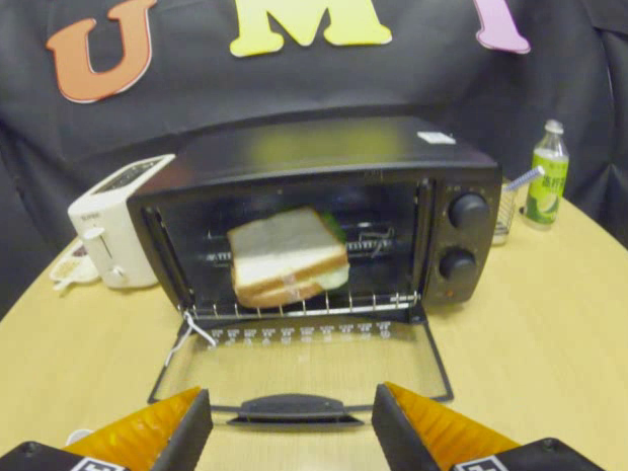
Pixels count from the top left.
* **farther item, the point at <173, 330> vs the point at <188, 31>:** The point at <188, 31>.
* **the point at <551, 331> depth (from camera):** 28 cm.
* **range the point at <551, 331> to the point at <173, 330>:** 44 cm.
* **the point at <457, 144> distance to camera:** 30 cm.
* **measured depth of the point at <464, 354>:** 27 cm.
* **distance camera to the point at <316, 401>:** 24 cm.
